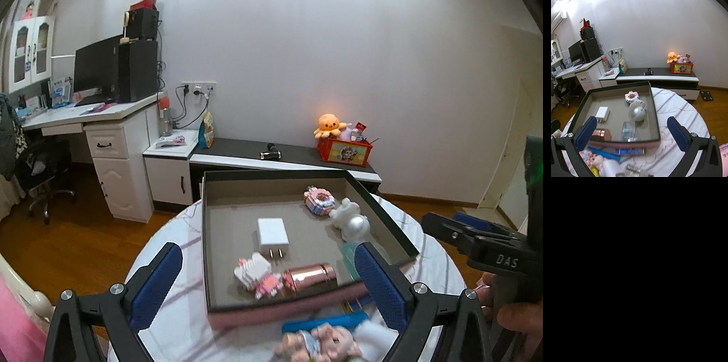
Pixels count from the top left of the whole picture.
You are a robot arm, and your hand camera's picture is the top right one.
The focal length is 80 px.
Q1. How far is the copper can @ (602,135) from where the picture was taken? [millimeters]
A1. 176 mm

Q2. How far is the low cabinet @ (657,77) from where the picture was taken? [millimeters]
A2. 1056 mm

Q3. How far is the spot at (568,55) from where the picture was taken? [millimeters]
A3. 1455 mm

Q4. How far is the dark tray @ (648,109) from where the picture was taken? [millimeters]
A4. 288 mm

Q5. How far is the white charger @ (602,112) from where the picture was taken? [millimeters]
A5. 267 mm

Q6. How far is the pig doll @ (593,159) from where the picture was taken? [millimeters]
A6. 127 mm

